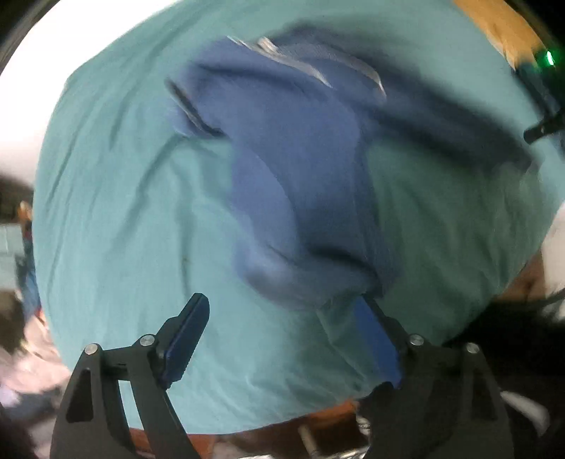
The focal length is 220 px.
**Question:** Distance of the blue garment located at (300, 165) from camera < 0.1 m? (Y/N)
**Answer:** N.

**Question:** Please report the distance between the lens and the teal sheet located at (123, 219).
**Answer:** 0.226 m.

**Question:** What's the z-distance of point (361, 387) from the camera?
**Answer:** 0.172 m.

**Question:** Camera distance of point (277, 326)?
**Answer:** 0.188 m.

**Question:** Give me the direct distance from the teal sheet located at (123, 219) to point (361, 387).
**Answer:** 0.341 m.

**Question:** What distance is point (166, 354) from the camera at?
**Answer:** 0.062 m.

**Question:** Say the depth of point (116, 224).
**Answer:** 0.227 m.

